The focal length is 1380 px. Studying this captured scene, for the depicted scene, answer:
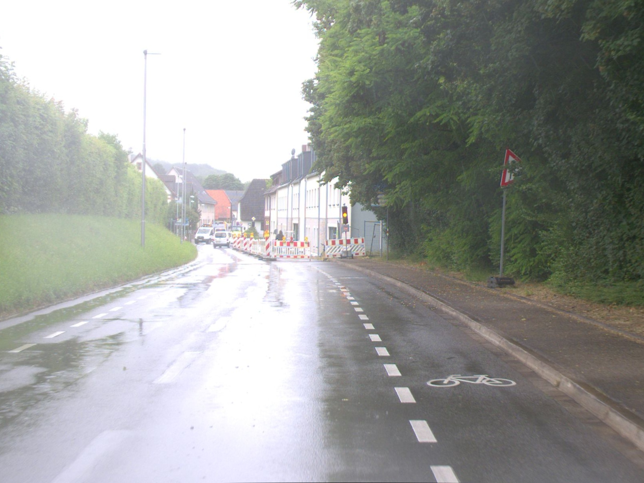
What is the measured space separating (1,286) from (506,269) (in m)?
16.0

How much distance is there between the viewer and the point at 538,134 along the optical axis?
23978mm

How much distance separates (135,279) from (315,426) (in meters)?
26.8

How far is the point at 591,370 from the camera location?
1286cm

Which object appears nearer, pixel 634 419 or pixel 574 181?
pixel 634 419

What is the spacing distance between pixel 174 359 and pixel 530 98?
1223 cm

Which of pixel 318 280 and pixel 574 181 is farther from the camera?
pixel 318 280

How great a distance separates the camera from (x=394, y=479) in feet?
26.0

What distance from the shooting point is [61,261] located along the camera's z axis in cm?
3145

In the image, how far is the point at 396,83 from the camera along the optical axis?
2883 centimetres

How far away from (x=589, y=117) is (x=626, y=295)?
9.05ft

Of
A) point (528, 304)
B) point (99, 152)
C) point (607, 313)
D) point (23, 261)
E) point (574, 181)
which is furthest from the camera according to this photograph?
point (99, 152)

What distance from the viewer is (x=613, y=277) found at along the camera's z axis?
22.1m

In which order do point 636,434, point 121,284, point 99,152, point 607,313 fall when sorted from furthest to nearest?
point 99,152 → point 121,284 → point 607,313 → point 636,434

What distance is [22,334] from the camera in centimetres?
2276

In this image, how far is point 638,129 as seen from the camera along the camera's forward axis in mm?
17446

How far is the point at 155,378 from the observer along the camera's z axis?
42.7ft

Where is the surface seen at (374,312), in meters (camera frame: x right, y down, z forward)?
(0.85, 1.15, 22.36)

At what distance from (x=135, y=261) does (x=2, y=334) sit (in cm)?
1709

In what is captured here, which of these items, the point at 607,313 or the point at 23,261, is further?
the point at 23,261

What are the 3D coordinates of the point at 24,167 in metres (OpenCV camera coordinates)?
(-8.30, -2.06, 38.61)

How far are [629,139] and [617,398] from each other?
813cm

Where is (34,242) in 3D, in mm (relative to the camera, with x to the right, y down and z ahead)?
(-6490, 34, 31133)
